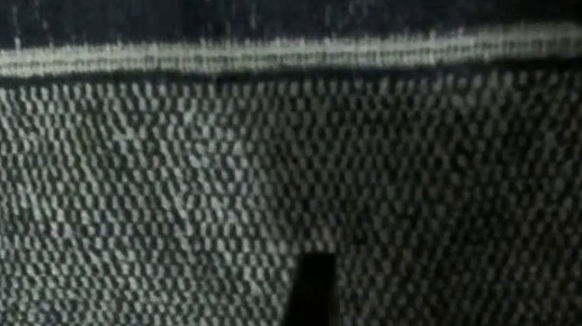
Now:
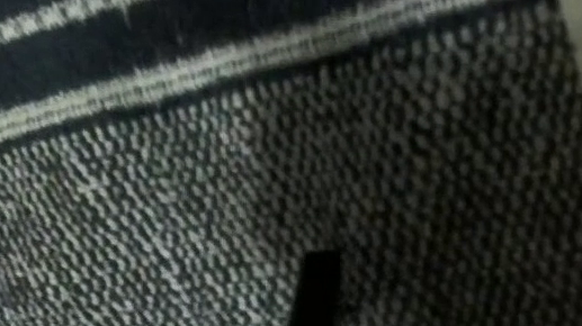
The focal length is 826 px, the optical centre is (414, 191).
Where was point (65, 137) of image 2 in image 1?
[113, 86]
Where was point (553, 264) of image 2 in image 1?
[547, 288]
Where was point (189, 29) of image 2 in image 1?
[264, 16]
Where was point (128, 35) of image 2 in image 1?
[204, 7]
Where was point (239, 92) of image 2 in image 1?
[297, 82]
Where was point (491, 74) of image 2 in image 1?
[533, 117]
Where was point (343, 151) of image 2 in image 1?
[385, 154]
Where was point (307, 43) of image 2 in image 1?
[375, 54]
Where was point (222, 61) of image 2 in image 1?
[289, 51]
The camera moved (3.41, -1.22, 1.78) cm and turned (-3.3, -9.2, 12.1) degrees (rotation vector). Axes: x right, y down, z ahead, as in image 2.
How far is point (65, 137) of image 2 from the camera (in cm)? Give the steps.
Match in image 1: (113, 86)
Lens distortion: small
Corrected for the turn = (113, 86) rotated by (3.3, 9.2, -12.1) degrees = (234, 93)
Shift in x = 234 − 65 = 169 px
Pixels from centre = 234 − 414 = -180 px
Depth = (focal length × move right − pixels from centre × move ahead) ÷ shift = (826 × 3.41 − (-180) × 1.78) ÷ 169 = (2816.66 − (-320.4)) ÷ 169 = 3137.06 ÷ 169 = 18.6 cm
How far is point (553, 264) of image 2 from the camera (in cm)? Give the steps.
Match in image 1: (547, 288)
Lens distortion: small
Corrected for the turn = (547, 288) rotated by (3.3, 9.2, -12.1) degrees = (699, 198)
Shift in x = 699 − 553 = 146 px
Pixels from centre = 699 − 414 = 285 px
Depth = (focal length × move right − pixels from centre × move ahead) ÷ shift = (826 × 3.41 − 285 × 1.78) ÷ 146 = (2816.66 − 507.3) ÷ 146 = 2309.36 ÷ 146 = 15.8 cm
